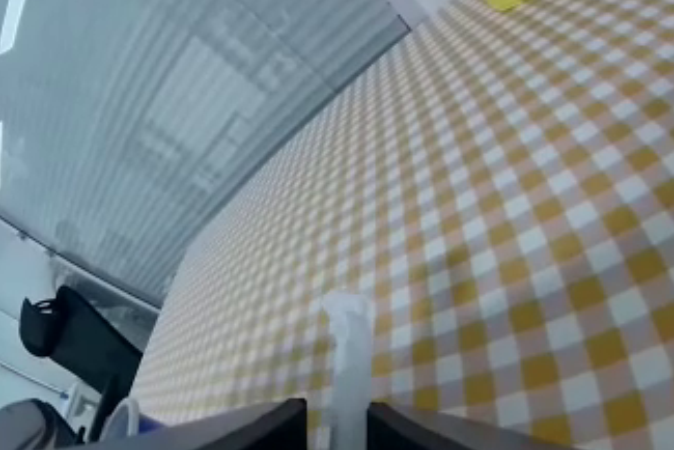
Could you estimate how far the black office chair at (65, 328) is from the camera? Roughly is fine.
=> around 95 cm
